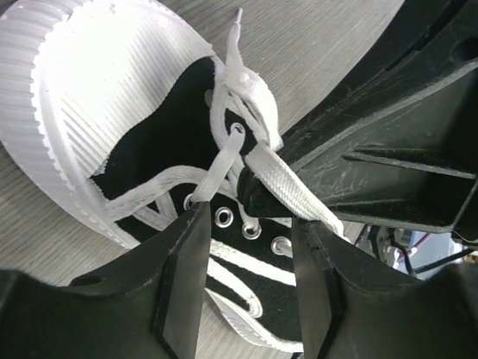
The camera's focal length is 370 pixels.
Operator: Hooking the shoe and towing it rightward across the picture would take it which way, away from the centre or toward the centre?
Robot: toward the centre
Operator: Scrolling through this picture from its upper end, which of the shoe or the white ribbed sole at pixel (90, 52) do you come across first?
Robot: the white ribbed sole
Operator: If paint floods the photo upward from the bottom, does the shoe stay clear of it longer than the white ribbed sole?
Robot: no
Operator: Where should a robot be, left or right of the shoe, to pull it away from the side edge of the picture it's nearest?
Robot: right
